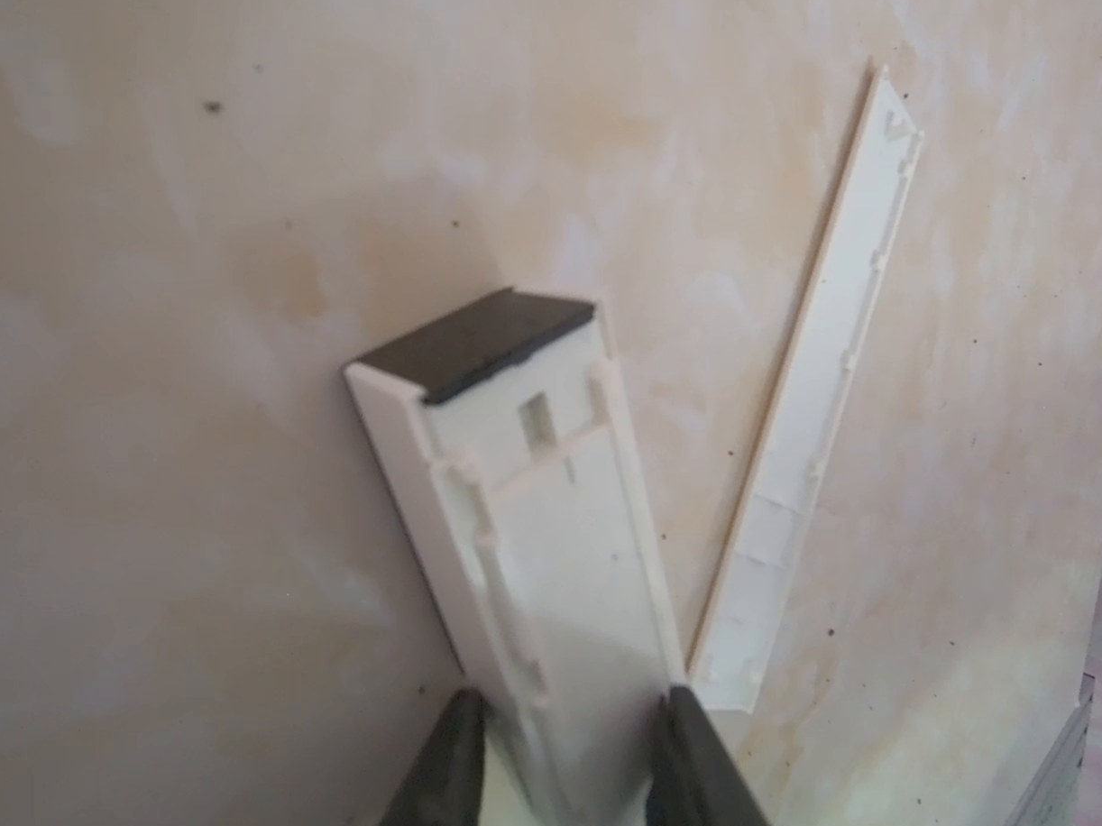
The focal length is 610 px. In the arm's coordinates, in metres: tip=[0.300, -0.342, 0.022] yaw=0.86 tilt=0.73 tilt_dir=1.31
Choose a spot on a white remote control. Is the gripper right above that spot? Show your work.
White remote control: at (547, 509)
Spot straight below the gripper: (561, 727)
Error right in the picture ≈ -0.010 m
Error up in the picture ≈ 0.039 m
Picture right, in the arm's axes = (cos(yaw), sin(yaw)) = (cos(0.86), sin(0.86)) = (0.652, 0.758)
Picture up, in the arm's axes = (-sin(yaw), cos(yaw)) = (-0.758, 0.652)
Move = error right × picture right + error up × picture up = -0.010 × (0.652, 0.758) + 0.039 × (-0.758, 0.652) = (-0.036, 0.018) m
Goal = tip + move = (0.300, -0.342) + (-0.036, 0.018) = (0.264, -0.324) m
Length of the move = √((-0.036)² + 0.018²) = 0.040 m
Lined up (within 0.02 m)? 0.040 ≥ 0.02, so no
